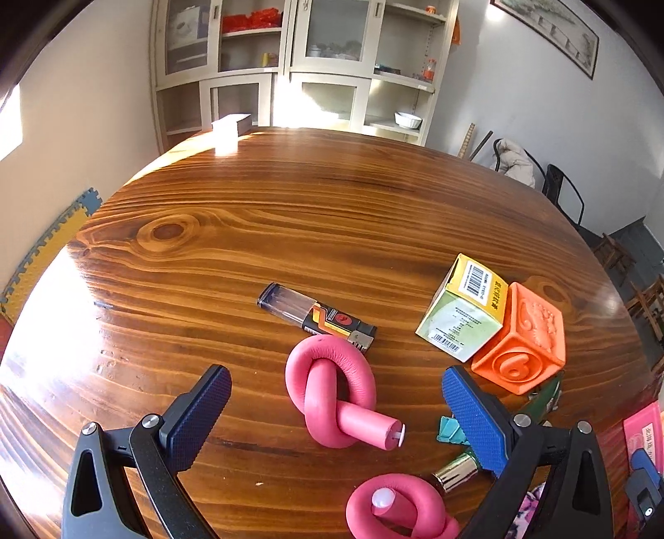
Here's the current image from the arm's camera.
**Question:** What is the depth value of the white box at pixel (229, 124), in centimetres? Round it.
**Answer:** Somewhere near 41 centimetres.

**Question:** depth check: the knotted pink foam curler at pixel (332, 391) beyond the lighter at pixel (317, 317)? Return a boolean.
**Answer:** false

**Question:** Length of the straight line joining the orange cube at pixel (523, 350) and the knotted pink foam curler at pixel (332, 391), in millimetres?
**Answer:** Somewhere around 120 millimetres.

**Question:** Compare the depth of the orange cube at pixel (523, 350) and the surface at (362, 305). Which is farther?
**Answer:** I'd go with the surface at (362, 305).

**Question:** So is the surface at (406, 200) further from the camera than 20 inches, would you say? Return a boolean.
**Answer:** false

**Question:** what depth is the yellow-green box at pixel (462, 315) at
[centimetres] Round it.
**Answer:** Roughly 14 centimetres.

